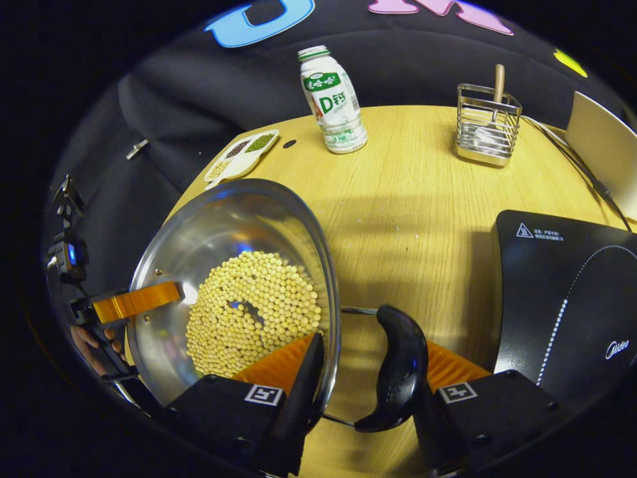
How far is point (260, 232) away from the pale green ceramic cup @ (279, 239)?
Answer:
I don't see the pale green ceramic cup anywhere in the frame.
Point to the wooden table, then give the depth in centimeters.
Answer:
(410, 192), 21.2 cm
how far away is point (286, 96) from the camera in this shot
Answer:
48.4 cm
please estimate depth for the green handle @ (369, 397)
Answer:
The camera can't see the green handle from here.
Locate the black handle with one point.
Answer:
(397, 368)
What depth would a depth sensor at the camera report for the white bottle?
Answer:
22.0 cm
